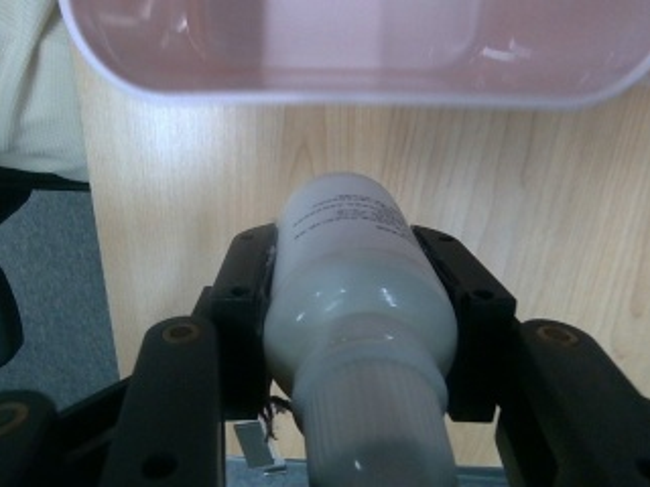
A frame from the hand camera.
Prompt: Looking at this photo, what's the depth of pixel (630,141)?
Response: About 10.1 inches

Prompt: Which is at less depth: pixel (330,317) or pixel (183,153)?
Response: Pixel (330,317)

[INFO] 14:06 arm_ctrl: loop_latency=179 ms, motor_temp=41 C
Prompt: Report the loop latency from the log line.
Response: 179 ms

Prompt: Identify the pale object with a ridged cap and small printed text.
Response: It is a bottle.

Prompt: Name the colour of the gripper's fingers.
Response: The gripper's fingers are black.

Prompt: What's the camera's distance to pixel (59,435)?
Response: About 2.3 inches

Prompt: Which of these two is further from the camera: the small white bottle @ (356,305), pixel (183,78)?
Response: Pixel (183,78)

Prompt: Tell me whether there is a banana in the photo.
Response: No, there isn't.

